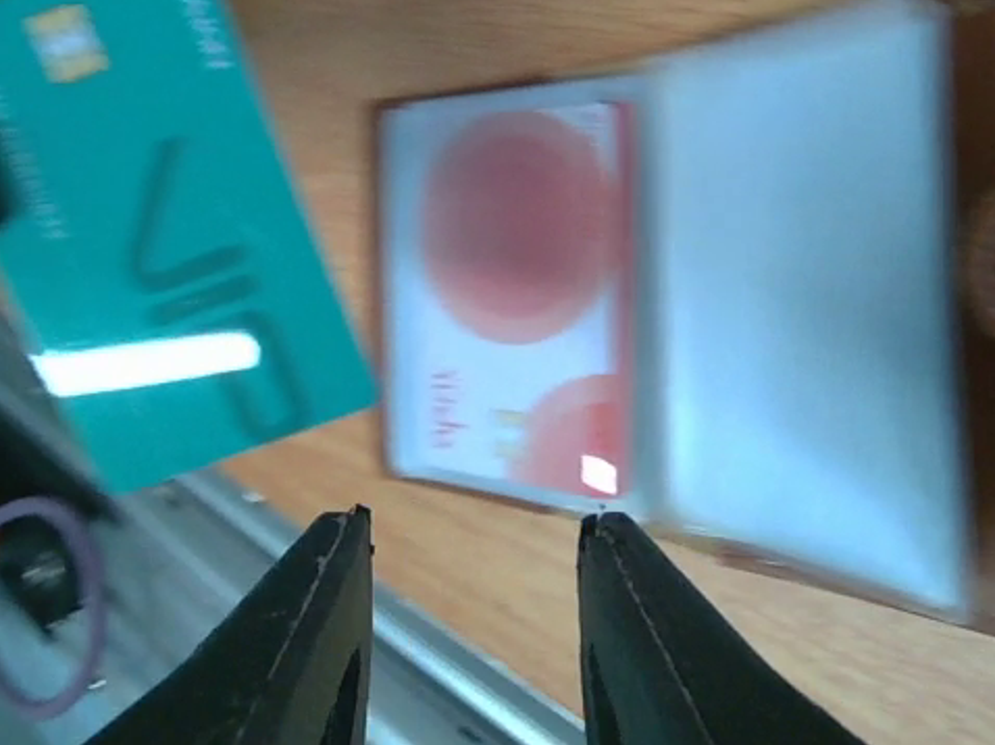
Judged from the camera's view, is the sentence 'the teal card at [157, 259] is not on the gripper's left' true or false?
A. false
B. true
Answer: A.
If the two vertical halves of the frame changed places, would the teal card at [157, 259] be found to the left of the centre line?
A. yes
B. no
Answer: B.
